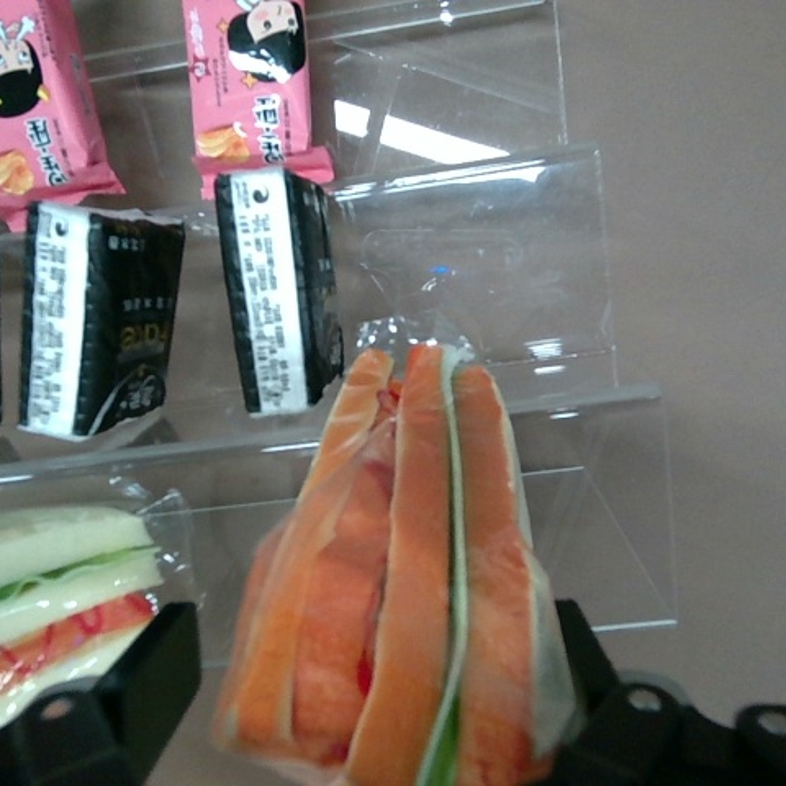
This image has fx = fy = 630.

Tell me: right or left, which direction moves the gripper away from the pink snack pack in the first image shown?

Right.

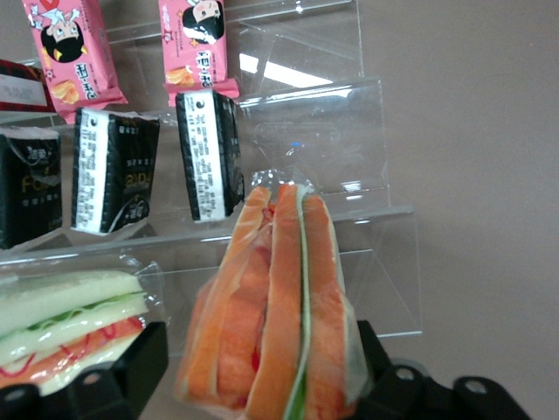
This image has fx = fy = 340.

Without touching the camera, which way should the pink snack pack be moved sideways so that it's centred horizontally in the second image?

Right.

